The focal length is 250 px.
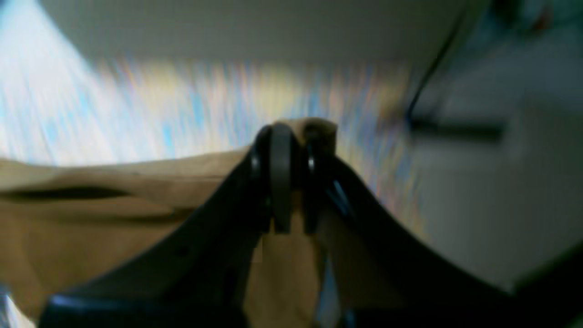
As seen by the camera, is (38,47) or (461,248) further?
(38,47)

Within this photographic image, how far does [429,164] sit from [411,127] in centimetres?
7.4

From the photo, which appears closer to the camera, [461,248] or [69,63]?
[461,248]

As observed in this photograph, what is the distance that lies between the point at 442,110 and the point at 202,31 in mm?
470

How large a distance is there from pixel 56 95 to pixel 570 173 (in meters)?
0.945

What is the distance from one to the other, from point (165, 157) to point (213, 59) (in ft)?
0.663

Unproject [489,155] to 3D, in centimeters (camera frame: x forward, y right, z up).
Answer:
(44.1, 35.1, 1.6)

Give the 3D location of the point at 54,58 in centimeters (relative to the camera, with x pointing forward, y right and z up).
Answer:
(48.8, -47.1, 21.1)

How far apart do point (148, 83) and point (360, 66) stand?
1.336 ft

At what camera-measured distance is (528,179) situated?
1.396 feet

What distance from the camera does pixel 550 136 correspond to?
1.496 ft

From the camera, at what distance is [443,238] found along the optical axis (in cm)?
38.7

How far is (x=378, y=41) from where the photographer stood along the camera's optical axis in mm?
472

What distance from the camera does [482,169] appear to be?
16.97 inches

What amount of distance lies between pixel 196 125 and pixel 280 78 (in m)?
0.178

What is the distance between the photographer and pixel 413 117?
464mm

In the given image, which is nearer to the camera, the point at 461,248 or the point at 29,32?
the point at 461,248

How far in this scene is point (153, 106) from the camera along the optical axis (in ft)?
1.509

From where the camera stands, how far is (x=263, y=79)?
0.472 m

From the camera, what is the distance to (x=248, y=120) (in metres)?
0.452

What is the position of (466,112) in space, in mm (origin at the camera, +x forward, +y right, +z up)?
(471, 331, 98)
